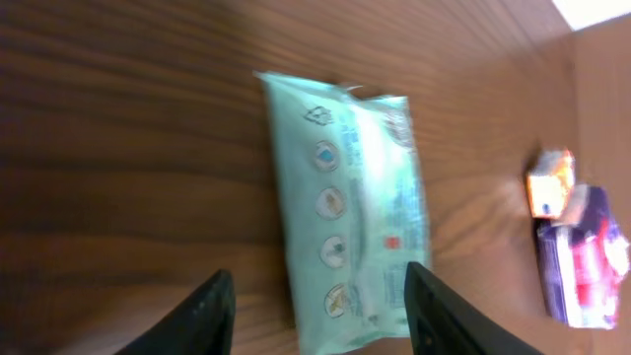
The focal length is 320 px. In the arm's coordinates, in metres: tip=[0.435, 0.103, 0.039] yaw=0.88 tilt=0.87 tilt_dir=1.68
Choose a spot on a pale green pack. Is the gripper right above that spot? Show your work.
Pale green pack: at (347, 159)
Where the gripper would land: (238, 274)
Offset right in the picture ≈ 0.034 m
Offset up in the picture ≈ 0.048 m
Picture right, in the arm's axes = (cos(yaw), sin(yaw)) = (cos(0.88), sin(0.88)) = (0.637, 0.771)
Picture up, in the arm's axes = (-sin(yaw), cos(yaw)) = (-0.771, 0.637)
Move = offset right × picture right + offset up × picture up = 0.034 × (0.637, 0.771) + 0.048 × (-0.771, 0.637) = (-0.015, 0.057) m
New position = tip + move = (0.435, 0.103) + (-0.015, 0.057) = (0.420, 0.160) m
Length of the move = √((-0.015)² + 0.057²) = 0.059 m
Lined up (within 0.02 m)? 0.059 ≥ 0.02, so no
